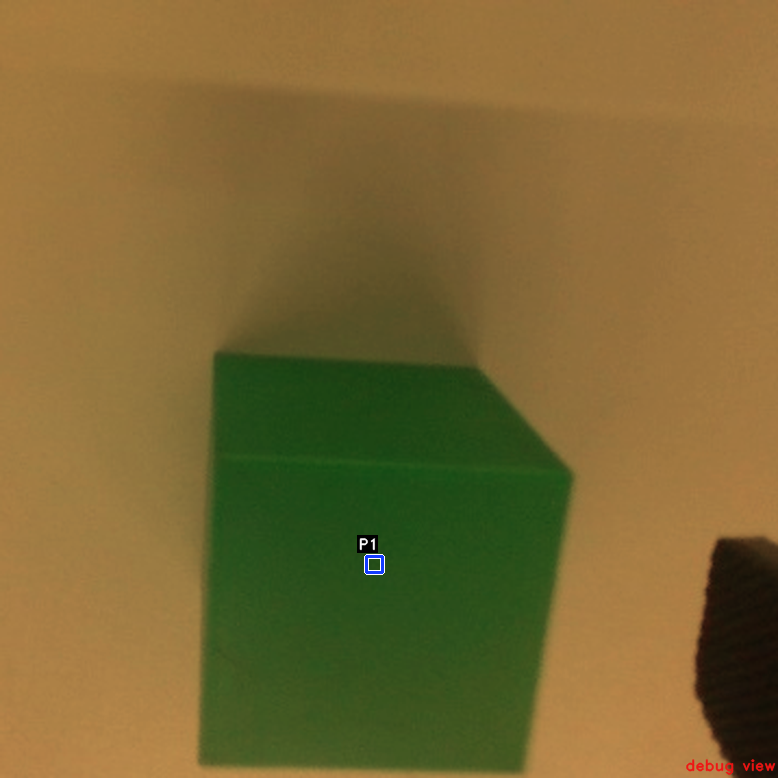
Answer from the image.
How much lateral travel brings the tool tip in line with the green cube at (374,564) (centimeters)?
right by 1.0 cm

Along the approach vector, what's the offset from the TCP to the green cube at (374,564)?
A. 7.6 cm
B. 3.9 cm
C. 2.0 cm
C

